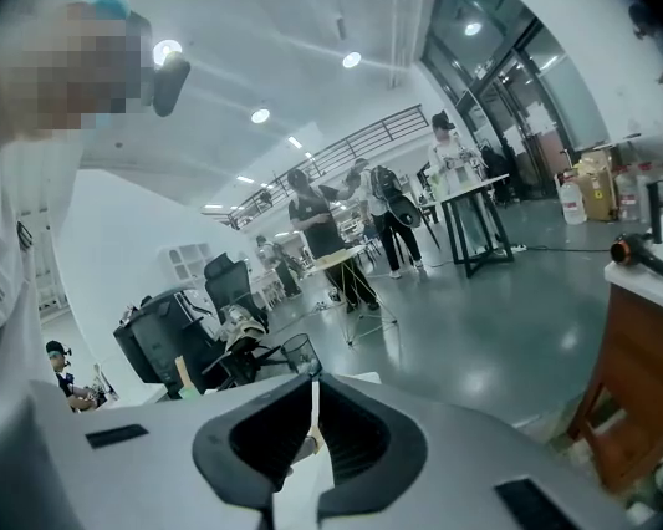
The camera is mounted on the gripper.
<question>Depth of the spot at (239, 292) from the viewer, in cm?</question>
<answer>162.2 cm</answer>
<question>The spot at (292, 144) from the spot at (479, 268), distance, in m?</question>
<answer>6.935 m</answer>
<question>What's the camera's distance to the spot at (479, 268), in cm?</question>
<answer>163.6 cm</answer>
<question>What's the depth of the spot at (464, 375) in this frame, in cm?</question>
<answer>73.7 cm</answer>
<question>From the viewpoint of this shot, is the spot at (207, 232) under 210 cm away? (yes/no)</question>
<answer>No</answer>
